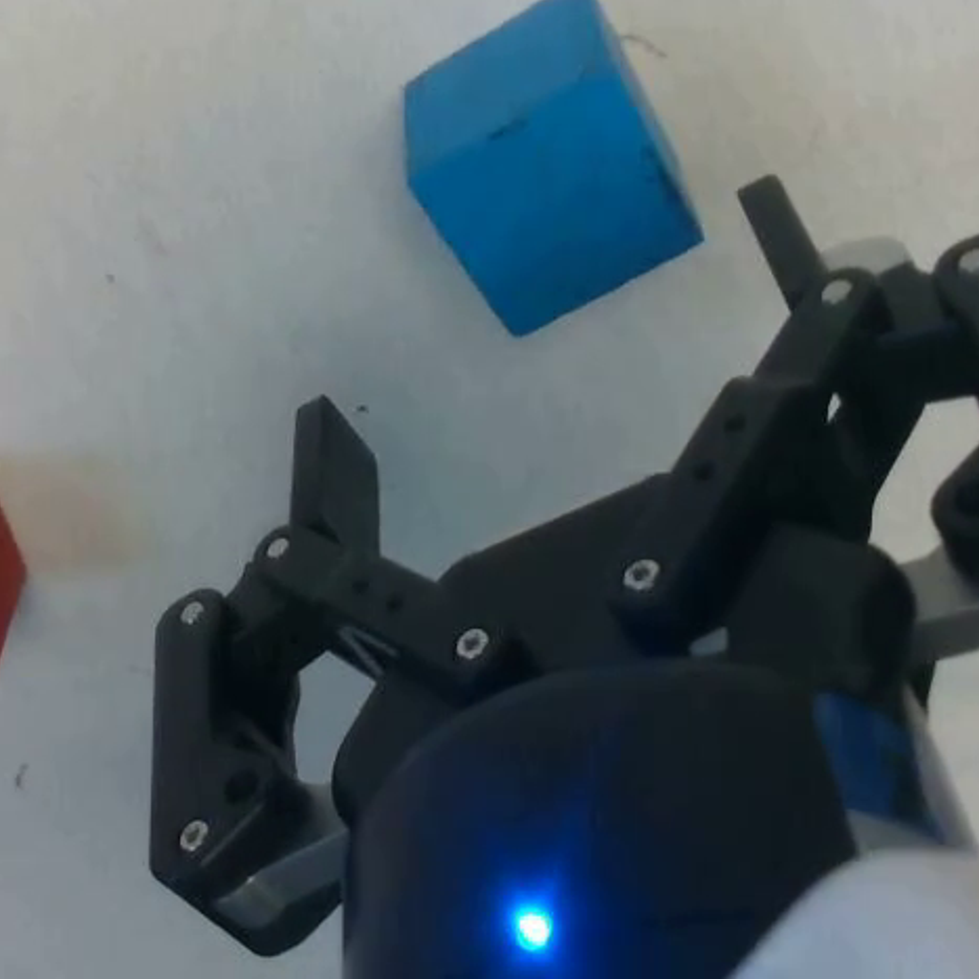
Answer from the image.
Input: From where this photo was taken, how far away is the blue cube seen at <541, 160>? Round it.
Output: about 27 centimeters
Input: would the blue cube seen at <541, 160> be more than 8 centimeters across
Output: no
